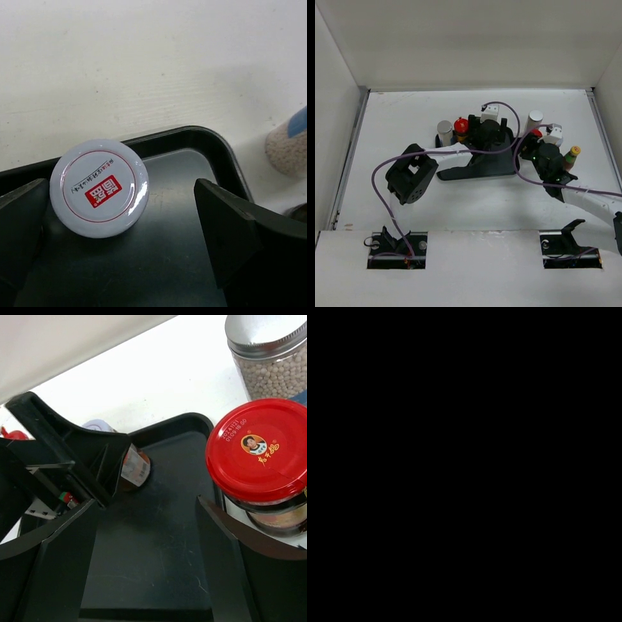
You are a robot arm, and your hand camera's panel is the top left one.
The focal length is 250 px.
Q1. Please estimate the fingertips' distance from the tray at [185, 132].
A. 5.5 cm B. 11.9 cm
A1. B.

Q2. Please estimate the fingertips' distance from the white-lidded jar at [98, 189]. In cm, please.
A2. 1.4 cm

